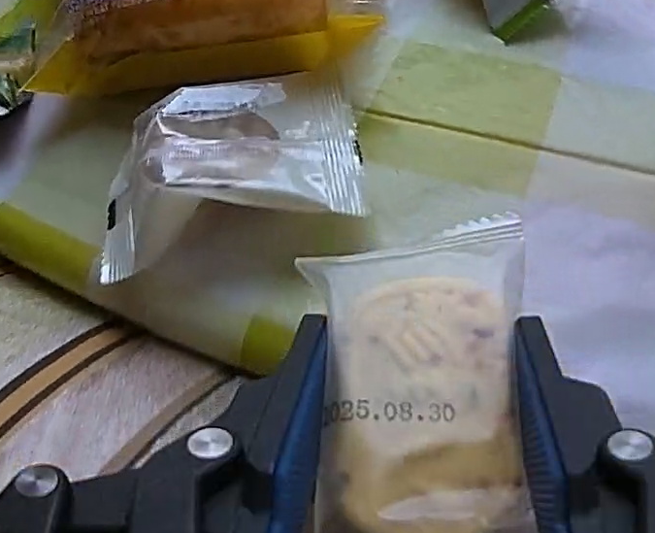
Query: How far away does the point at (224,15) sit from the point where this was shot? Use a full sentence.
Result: The point at (224,15) lies at roughly 17.3 cm from the camera.
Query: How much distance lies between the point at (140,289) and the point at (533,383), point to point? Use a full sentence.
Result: The actual distance between the point at (140,289) and the point at (533,383) is close to 11.3 cm.
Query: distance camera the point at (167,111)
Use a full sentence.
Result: From where the picture was taken, the point at (167,111) is about 16.6 cm away.
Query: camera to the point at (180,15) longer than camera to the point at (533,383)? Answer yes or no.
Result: Yes.
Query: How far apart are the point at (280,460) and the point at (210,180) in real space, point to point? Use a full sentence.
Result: The Euclidean distance from the point at (280,460) to the point at (210,180) measures 8.7 cm.
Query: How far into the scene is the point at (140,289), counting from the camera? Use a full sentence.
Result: The point at (140,289) lies at roughly 16.5 cm from the camera.
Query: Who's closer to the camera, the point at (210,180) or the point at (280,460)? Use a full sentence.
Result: In the comparison between the point at (210,180) and the point at (280,460), the closer to the camera is the point at (280,460).
